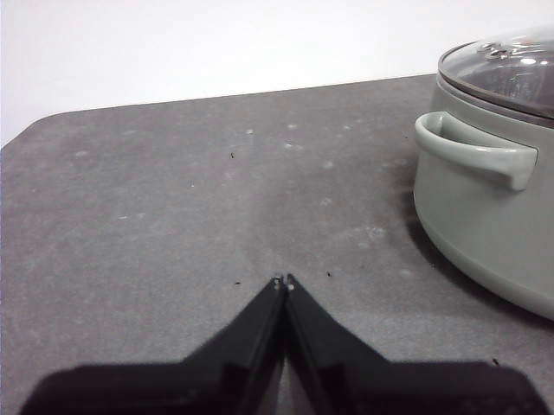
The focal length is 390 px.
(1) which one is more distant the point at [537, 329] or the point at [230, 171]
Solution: point at [230, 171]
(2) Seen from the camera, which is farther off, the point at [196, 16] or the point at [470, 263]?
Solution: point at [196, 16]
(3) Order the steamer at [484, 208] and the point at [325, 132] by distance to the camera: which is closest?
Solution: steamer at [484, 208]
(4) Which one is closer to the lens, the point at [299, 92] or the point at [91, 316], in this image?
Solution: point at [91, 316]
